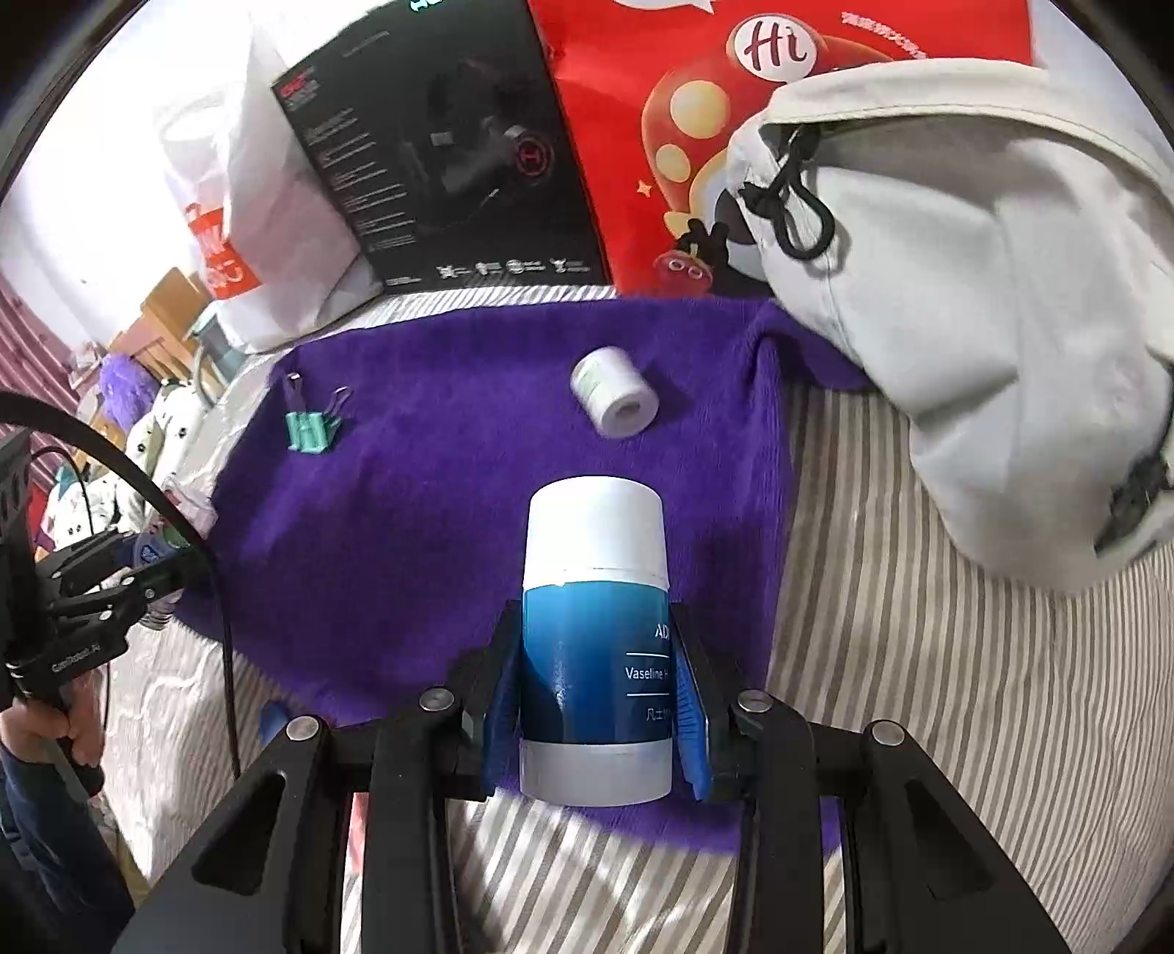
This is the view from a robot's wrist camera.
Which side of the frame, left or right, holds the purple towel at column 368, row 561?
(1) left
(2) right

1

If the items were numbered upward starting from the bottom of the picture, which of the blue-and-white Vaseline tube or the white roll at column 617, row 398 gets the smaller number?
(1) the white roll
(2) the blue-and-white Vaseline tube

2

